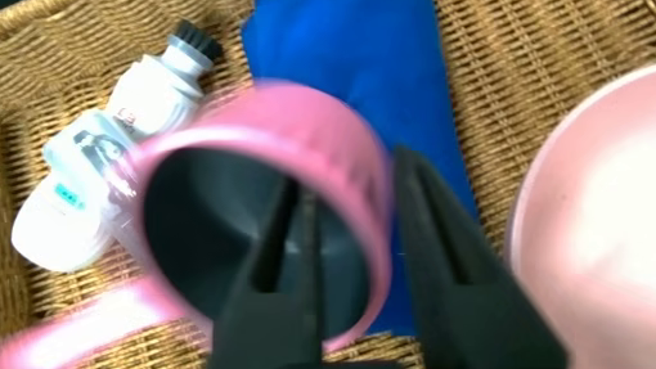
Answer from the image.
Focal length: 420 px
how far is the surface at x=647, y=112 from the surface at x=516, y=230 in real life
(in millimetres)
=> Approximately 80mm
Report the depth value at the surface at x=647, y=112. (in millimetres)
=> Approximately 163mm
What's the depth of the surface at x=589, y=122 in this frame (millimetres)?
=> Approximately 153mm
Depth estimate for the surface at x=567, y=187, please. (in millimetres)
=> Approximately 184mm
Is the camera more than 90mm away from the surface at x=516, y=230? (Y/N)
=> Y
